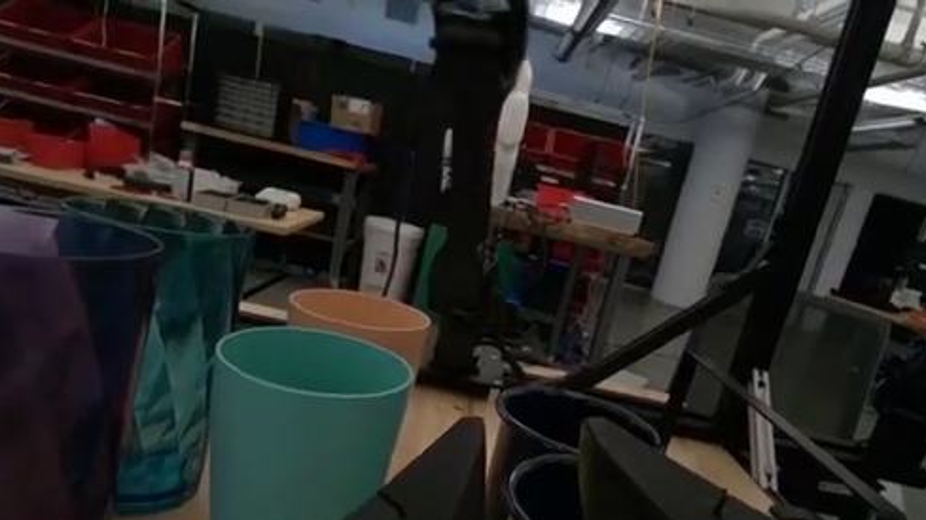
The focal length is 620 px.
> The distance from the gripper fingertips to the teal cup seen at [275, 424] is what?
roughly 0.137 m
> You're trying to reach the purple tumbler seen at [14, 286]. Move left or right?
left
> In the wrist cam view, is the purple tumbler seen at [14, 286] up or down from where the gripper points, and by how much?
0.006 m up
